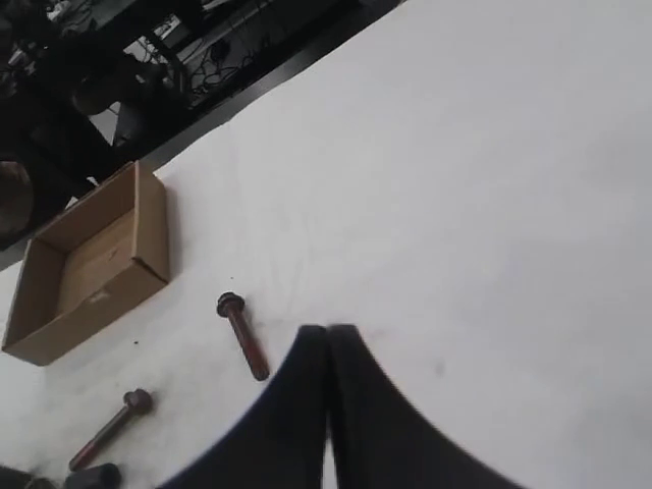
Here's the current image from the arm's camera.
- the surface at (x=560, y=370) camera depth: 231 mm
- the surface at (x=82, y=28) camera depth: 1173 mm
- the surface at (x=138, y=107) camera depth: 1647 mm
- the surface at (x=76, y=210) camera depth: 536 mm
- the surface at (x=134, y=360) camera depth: 378 mm
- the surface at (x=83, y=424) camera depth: 362 mm
